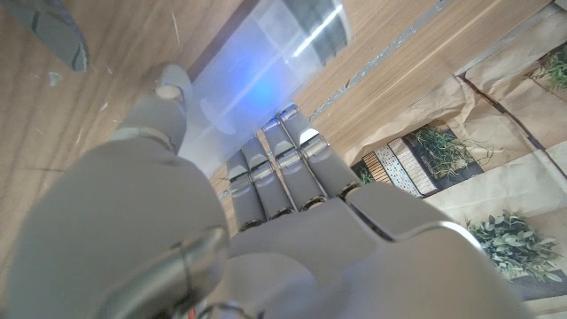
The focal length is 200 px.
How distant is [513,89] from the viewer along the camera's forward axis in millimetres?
349

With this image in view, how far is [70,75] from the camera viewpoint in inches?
4.01

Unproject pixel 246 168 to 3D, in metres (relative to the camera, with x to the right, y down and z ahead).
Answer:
(-0.020, 0.003, 0.122)

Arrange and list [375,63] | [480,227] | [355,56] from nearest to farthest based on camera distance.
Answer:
[355,56]
[375,63]
[480,227]

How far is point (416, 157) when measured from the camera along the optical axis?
407mm

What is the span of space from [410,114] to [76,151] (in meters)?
0.530

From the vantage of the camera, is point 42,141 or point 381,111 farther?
point 381,111

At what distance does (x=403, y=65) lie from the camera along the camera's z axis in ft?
0.872

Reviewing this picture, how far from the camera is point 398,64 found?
0.257 metres

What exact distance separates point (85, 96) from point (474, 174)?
53.0cm

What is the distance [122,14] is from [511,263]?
1.839ft

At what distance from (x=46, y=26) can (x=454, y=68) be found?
1.769ft

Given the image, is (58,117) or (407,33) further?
(407,33)

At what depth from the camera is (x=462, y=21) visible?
0.814 feet

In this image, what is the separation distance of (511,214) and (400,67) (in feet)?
1.009

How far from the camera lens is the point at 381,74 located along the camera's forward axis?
0.256 metres

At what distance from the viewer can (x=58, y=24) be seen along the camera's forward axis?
8.5 centimetres

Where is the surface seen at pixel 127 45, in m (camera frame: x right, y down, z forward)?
(-0.079, -0.057, 0.103)

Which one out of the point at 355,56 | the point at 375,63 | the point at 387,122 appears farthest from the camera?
the point at 387,122

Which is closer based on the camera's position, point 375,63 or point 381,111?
point 375,63

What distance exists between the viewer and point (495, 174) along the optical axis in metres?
0.346

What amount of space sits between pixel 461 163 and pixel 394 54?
27.4 cm

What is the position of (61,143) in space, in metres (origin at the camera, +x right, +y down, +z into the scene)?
(-0.139, -0.012, 0.127)
